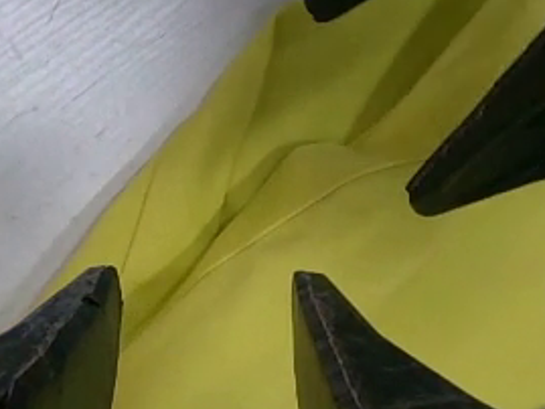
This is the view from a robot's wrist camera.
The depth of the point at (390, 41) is 0.28 m.
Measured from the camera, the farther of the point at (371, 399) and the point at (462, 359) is the point at (462, 359).
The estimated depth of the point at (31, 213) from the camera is 0.25 m.
